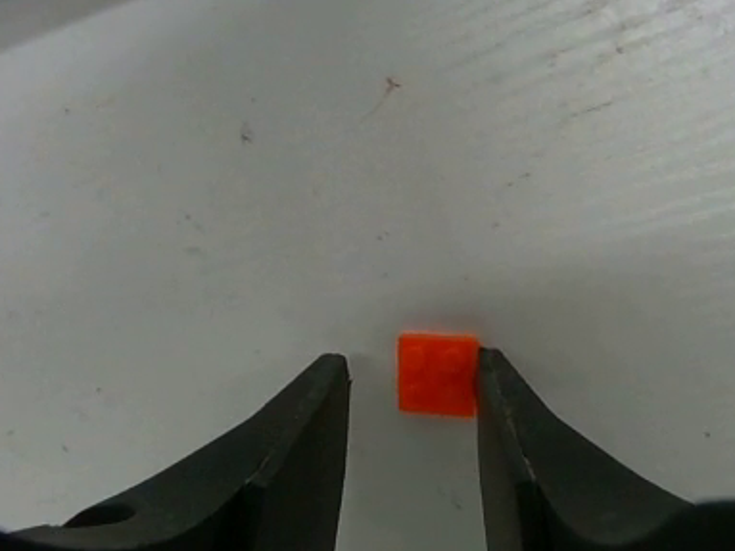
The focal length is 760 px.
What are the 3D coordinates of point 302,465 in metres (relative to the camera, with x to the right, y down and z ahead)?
(-0.008, 0.025, 0.100)

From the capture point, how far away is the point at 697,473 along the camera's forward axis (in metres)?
0.14

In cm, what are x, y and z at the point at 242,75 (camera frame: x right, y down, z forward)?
(-2.6, -4.1, 15.9)

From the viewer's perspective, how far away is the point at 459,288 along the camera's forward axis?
0.496 ft

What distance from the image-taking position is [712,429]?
13.9 centimetres

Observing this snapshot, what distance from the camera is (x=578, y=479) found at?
82mm

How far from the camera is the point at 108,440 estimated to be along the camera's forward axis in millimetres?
184

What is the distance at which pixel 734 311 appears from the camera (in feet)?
0.44

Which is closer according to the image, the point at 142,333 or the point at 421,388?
the point at 421,388

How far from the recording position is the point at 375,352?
0.16 m

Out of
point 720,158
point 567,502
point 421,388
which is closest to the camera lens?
point 567,502

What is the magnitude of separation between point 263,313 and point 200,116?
0.144ft

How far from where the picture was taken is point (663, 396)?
5.55 inches

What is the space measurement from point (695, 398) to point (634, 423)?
13 mm

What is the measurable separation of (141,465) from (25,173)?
7.2 cm

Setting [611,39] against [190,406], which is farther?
[190,406]

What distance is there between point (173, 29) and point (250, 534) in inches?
4.75

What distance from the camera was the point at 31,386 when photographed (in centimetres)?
18.9

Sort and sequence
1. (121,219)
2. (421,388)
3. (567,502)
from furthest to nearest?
(121,219) > (421,388) > (567,502)

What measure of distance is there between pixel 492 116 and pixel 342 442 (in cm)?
6.7

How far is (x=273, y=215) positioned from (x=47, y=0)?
70mm

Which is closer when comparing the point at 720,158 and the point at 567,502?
the point at 567,502

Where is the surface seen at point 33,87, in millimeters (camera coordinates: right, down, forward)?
(-74, -42, 176)
